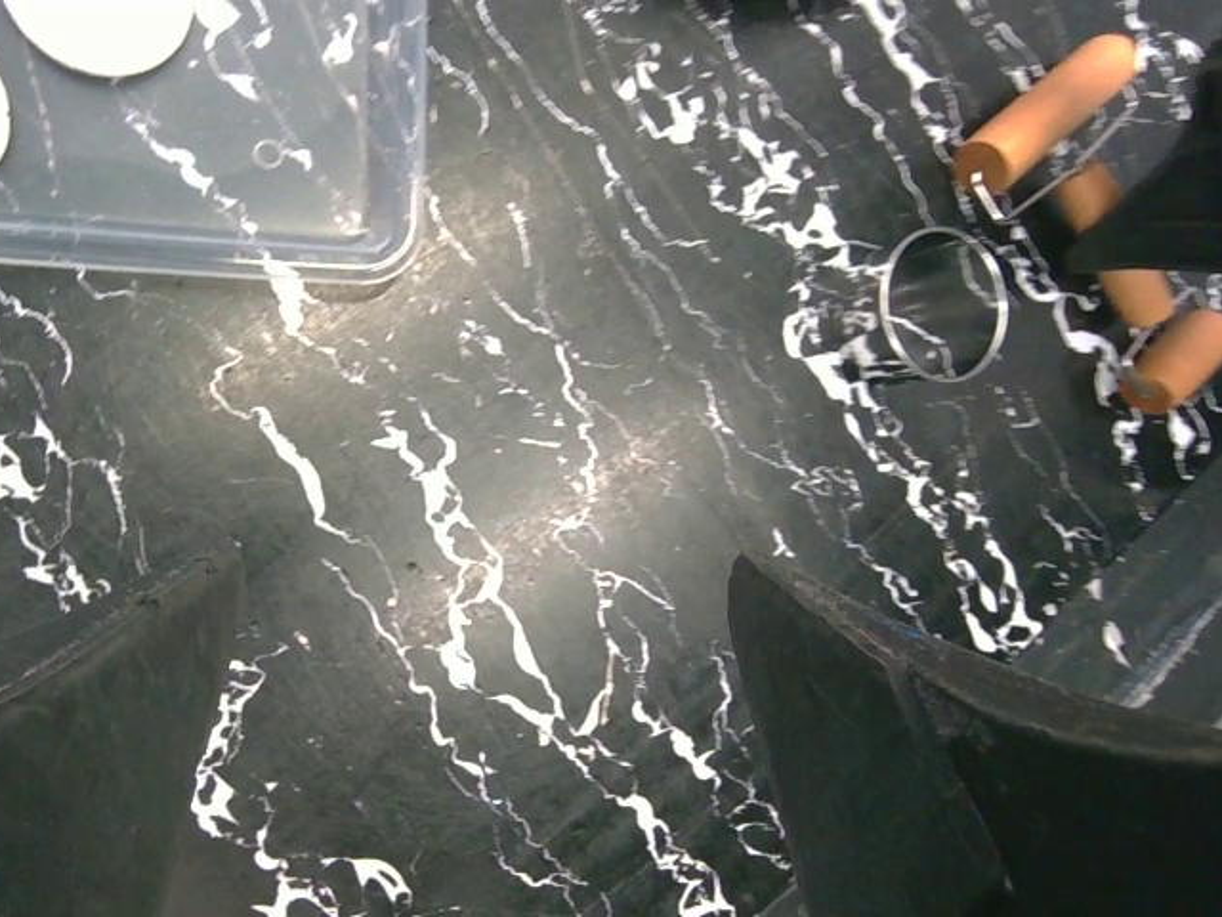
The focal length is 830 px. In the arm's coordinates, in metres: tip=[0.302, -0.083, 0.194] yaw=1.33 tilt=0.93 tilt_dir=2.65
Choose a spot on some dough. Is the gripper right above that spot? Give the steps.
Dough: pixel (111, 39)
Spot straight below the gripper: (338, 517)
Offset right in the image ≈ -0.083 m
Offset up in the image ≈ 0.173 m
Image right, in the arm's axes = (cos(yaw), sin(yaw)) = (cos(1.33), sin(1.33)) = (0.238, 0.971)
Image up, in the arm's axes = (-sin(yaw), cos(yaw)) = (-0.971, 0.238)
Move = offset right · image right + offset up · image up = -0.083 · (0.238, 0.971) + 0.173 · (-0.971, 0.238) = (-0.188, -0.039) m
Target = tip + move = (0.302, -0.083) + (-0.188, -0.039) = (0.114, -0.122) m
Distance to move = √((-0.188)² + (-0.039)²) = 0.192 m
Lined up (within 0.02 m)? 0.192 ≥ 0.02, so no
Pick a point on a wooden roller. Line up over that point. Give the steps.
Wooden roller: pixel (1077, 86)
Spot straight below the gripper: (338, 517)
Offset right in the image ≈ 0.345 m
Offset up in the image ≈ 0.203 m
Image right, in the arm's axes = (cos(yaw), sin(yaw)) = (cos(1.33), sin(1.33)) = (0.238, 0.971)
Image up, in the arm's axes = (-sin(yaw), cos(yaw)) = (-0.971, 0.238)
Move = offset right · image right + offset up · image up = 0.345 · (0.238, 0.971) + 0.203 · (-0.971, 0.238) = (-0.115, 0.383) m
Target = tip + move = (0.302, -0.083) + (-0.115, 0.383) = (0.187, 0.300) m
Distance to move = √((-0.115)² + 0.383²) = 0.400 m
Already lined up (within 0.02 m)? 0.400 ≥ 0.02, so no
